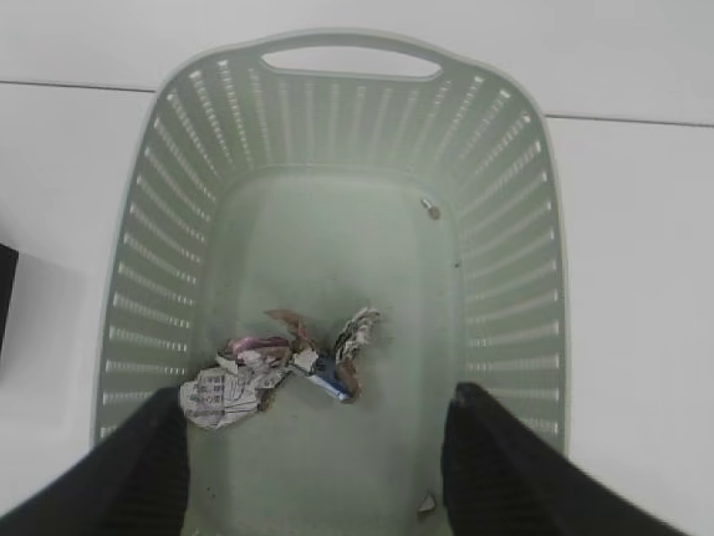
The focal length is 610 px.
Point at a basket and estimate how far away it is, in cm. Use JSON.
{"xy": [281, 185], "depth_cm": 31.1}
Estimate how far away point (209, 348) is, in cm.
29.2
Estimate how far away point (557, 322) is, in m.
0.215
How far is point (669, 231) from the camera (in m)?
0.312
